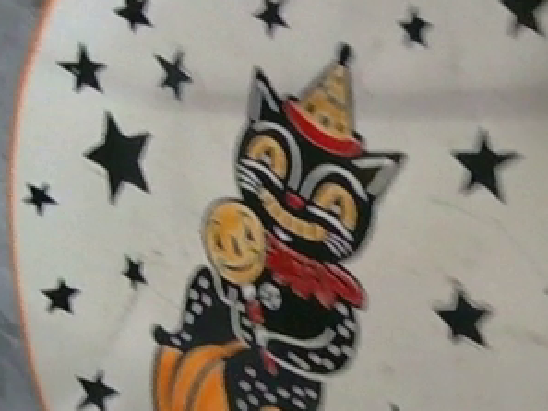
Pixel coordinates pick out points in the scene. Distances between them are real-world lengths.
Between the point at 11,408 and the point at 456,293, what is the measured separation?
9.26 inches

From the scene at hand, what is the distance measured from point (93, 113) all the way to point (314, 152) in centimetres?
8.5

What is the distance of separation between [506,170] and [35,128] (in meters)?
0.158

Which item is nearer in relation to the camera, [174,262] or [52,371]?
[174,262]

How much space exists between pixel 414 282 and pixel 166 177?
0.089m

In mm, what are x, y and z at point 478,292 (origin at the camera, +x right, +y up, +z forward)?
(43, -18, 147)

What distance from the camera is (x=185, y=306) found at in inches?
8.67

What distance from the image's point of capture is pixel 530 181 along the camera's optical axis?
5.30 inches

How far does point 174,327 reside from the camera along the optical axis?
22.4 centimetres

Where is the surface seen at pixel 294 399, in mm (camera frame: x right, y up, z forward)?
(6, -51, 192)

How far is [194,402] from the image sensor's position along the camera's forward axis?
220 millimetres

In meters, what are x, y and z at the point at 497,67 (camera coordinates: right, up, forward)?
(0.044, 0.027, 0.135)

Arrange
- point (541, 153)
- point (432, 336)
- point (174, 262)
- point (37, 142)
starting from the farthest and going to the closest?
point (37, 142), point (174, 262), point (432, 336), point (541, 153)

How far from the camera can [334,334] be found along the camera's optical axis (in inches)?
7.09

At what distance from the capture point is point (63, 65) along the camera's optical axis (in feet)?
0.751

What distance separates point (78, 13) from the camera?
0.220 metres

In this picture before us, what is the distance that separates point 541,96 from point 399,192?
0.042 m

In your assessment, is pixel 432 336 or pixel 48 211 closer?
pixel 432 336

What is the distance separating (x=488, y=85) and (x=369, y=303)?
60 mm

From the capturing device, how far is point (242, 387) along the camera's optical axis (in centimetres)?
20.6

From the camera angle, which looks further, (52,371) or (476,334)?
(52,371)

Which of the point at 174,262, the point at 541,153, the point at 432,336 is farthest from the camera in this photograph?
the point at 174,262

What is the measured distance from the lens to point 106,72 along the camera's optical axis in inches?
8.81
